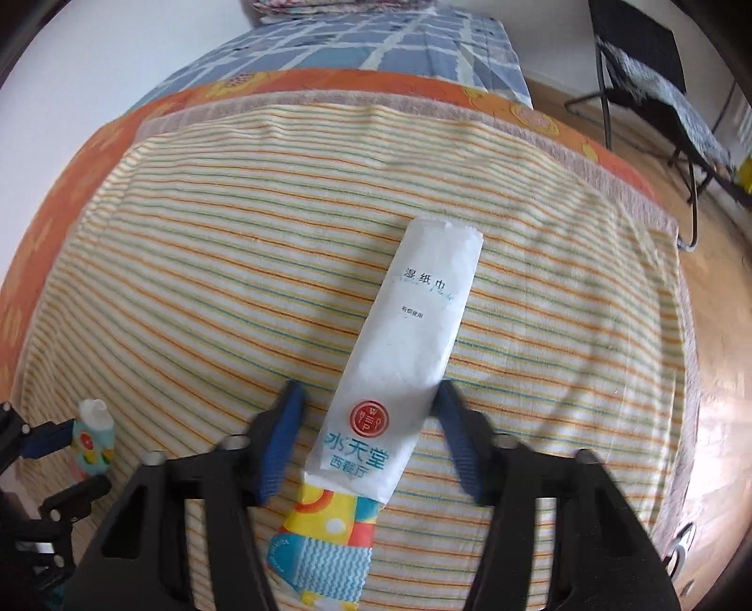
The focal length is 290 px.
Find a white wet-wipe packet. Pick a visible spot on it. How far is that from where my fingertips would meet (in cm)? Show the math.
Where the fingertips would meet: at (372, 391), depth: about 12.9 cm
White wet-wipe packet: at (393, 374), depth: about 11.3 cm
Ahead = object depth - fingertip depth = 11.3 - 12.9 = -1.6 cm
Right of the fingertips: about 0.8 cm
Down from the fingertips: about -1.2 cm
Distance = sqrt(ahead^2 + right^2 + down^2) = sqrt((-1.6)^2 + 0.8^2 + (-1.2)^2) = 2.2 cm
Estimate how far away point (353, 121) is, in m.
0.191
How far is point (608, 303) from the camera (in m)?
0.131
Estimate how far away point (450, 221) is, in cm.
15.3
